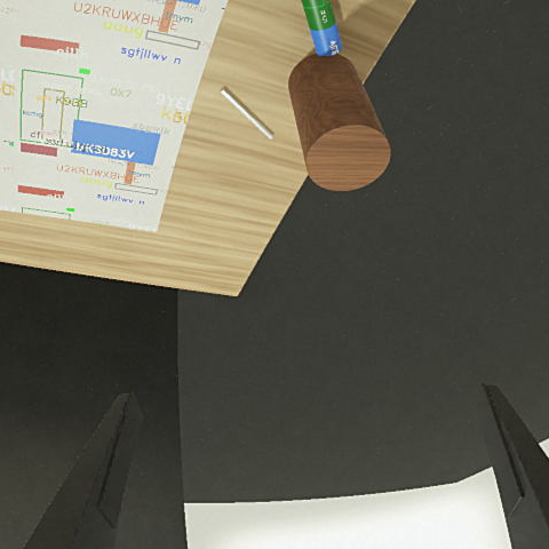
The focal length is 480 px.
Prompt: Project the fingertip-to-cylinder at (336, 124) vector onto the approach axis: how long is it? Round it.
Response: 12 cm

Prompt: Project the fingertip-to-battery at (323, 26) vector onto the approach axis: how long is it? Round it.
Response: 16 cm

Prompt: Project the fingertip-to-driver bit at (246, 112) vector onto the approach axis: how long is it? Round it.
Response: 18 cm

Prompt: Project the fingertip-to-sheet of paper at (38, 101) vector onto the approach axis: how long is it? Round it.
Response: 16 cm

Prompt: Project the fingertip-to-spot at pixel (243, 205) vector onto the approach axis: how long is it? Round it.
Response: 21 cm

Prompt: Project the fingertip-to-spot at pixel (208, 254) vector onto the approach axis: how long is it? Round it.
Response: 23 cm

